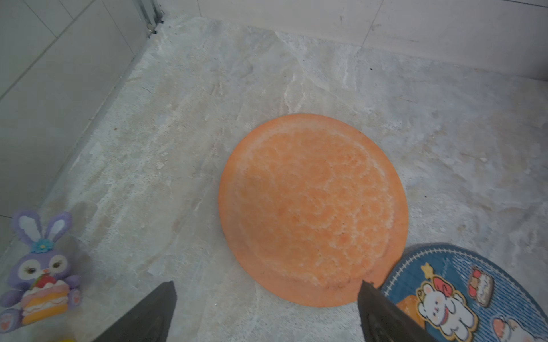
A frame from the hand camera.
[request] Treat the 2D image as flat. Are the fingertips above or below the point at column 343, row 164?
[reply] below
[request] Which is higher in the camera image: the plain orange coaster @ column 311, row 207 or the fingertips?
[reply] the plain orange coaster @ column 311, row 207
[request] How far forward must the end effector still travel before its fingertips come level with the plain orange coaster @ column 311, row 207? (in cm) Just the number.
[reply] 10.5
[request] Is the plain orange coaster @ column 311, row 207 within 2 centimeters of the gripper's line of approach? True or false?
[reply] false
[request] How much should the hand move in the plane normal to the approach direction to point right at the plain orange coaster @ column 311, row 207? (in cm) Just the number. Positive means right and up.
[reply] [4.6, -3.3]
